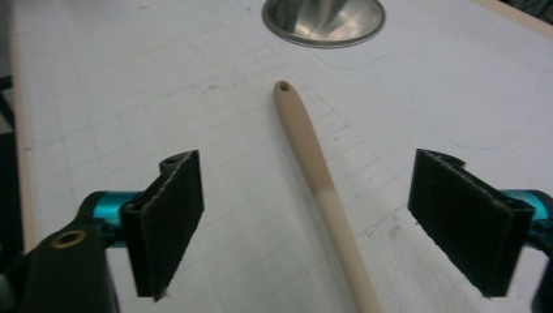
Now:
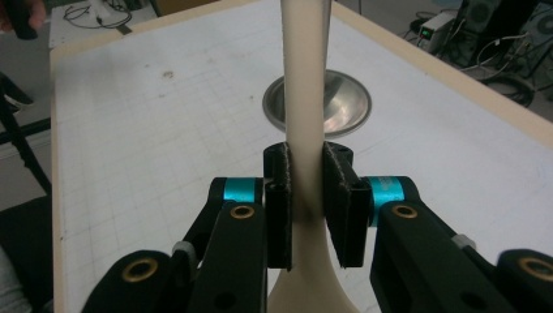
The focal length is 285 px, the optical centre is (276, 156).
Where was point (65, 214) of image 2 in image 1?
[32, 124]
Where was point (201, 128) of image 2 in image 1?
[192, 38]
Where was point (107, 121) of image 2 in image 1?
[79, 33]
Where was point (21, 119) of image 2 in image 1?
out of view
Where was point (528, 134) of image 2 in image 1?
out of view
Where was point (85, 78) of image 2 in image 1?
out of view
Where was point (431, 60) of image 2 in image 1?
out of view
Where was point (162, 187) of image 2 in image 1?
[148, 95]
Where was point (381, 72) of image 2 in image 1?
out of view
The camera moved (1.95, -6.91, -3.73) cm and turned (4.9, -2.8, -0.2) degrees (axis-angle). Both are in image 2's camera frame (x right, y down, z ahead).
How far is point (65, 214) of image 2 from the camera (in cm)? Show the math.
In image 1: (32, 124)
Lens distortion: small
Corrected for the turn = (32, 124) rotated by (-4.9, 2.8, 0.2) degrees = (57, 148)
Parallax in y = 148 - 214 = -66 px
Pixels from centre = 148 - 156 = -8 px
Depth = (focal length * move down - pixels from centre * move ahead) / parallax = (285 * (-6.91) - (-8) * (-3.73)) / (-66) = (-1969.35 - 29.84) / (-66) = -1999.19 / (-66) = 30.3 cm
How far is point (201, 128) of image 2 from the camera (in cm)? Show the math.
In image 1: (192, 38)
Lens distortion: small
Corrected for the turn = (192, 38) rotated by (-4.9, 2.8, 0.2) degrees = (210, 67)
Parallax in y = 67 - 128 = -61 px
Pixels from centre = 67 - 156 = -89 px
Depth = (focal length * move down - pixels from centre * move ahead) / parallax = (285 * (-6.91) - (-89) * (-3.73)) / (-61) = (-1969.35 - 331.97) / (-61) = -2301.32 / (-61) = 37.7 cm
